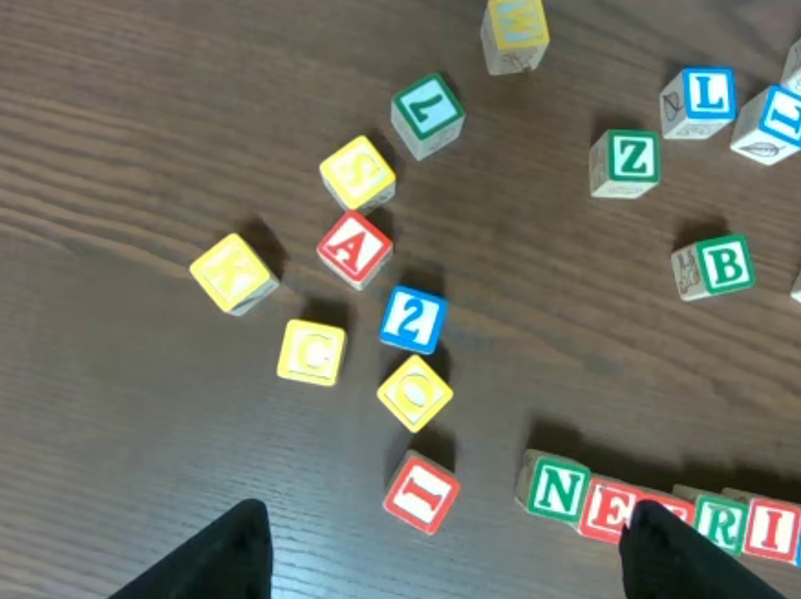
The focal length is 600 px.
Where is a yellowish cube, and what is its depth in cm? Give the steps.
Position in the image: (238, 280)
Edges: (211, 249), (256, 302)
Span in pixels = sqrt((256 - 211)^2 + (302 - 249)^2) = 70 px
Physical span: about 3.5 cm
Depth = focal length * physical span / span in pixels = 600 * 3.5 / 70 = 30.0 cm
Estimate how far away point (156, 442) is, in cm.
32.1
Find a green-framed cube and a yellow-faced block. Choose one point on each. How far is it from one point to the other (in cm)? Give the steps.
Green-framed cube: at (628, 150), depth: about 32.8 cm
Yellow-faced block: at (416, 391), depth: about 30.7 cm
Offset in the image plane: about 17.5 cm
Depth offset = 32.8 - 30.7 = 2.1 cm
Distance = sqrt(offset in the image plane^2 + depth offset^2) = sqrt(17.5^2 + 2.1^2) = 17.6 cm
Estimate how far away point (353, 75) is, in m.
0.347
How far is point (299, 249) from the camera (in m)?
0.337
